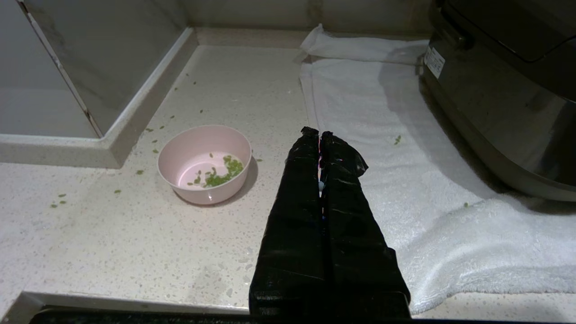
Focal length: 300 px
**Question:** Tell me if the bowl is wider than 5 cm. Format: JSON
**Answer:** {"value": true}

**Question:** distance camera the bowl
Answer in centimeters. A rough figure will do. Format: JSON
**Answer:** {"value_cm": 42}

